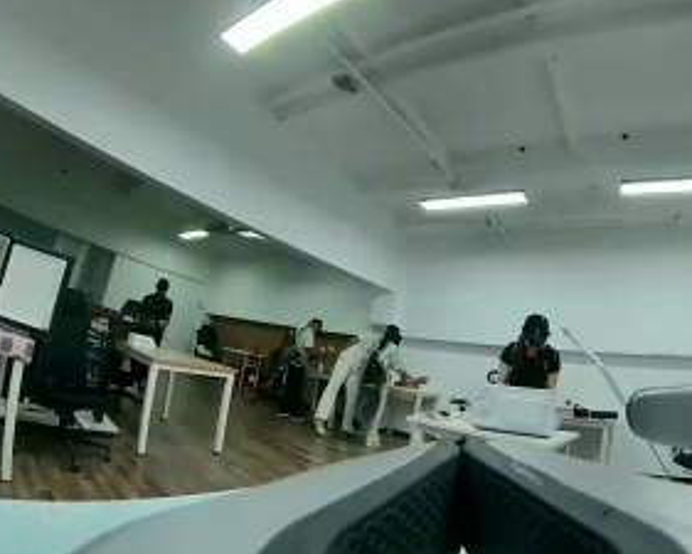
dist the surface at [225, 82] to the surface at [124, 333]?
Somewhere around 2.48 metres.

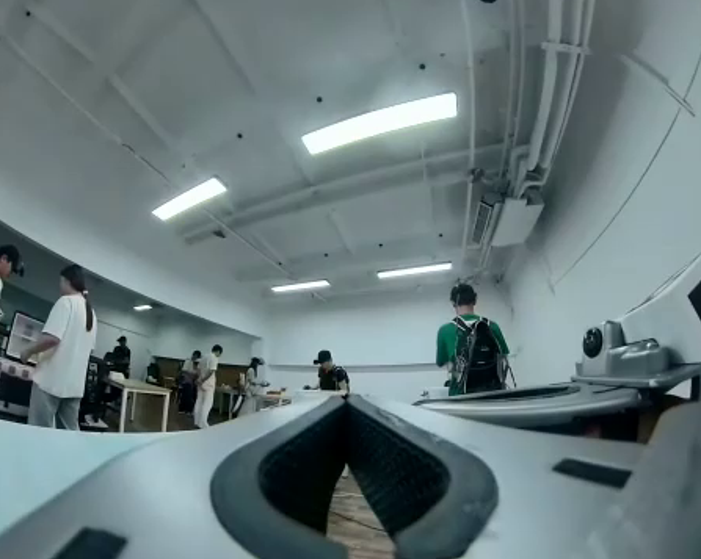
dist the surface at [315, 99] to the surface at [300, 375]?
Somewhere around 4.95 metres.

